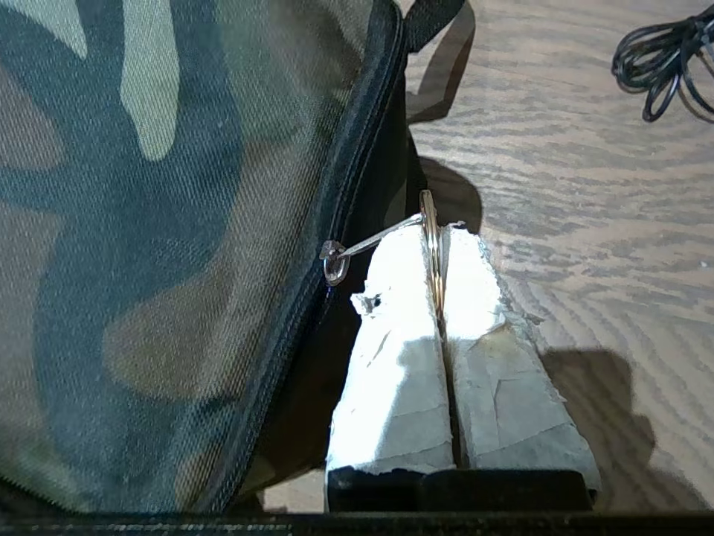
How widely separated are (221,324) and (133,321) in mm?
28

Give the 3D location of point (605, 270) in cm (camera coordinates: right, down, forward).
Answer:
(15.0, 0.2, 27.9)

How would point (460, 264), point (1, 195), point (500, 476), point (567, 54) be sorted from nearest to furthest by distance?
point (500, 476) < point (460, 264) < point (1, 195) < point (567, 54)

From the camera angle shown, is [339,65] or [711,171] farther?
[711,171]

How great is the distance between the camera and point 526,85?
306mm

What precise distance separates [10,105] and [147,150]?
59mm

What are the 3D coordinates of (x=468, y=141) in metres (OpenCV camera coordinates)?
(0.074, -0.083, 0.311)

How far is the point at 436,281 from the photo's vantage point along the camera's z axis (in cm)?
10.5

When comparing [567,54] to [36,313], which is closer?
[36,313]

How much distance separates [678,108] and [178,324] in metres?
0.309

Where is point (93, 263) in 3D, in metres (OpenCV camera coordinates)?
(-0.081, -0.001, 0.153)

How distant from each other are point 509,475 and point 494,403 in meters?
0.014

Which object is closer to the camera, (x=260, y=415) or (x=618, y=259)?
(x=260, y=415)

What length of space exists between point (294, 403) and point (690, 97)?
0.301 metres

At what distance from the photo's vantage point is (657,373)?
0.263 m

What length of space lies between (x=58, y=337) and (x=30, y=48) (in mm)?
102

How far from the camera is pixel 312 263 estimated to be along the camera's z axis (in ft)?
0.450

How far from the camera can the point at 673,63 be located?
0.916 ft

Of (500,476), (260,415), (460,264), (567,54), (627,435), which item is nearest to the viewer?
(500,476)

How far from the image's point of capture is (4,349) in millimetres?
156

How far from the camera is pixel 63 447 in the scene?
14.4 cm

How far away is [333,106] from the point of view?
146 millimetres

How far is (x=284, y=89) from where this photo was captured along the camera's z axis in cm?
14.7
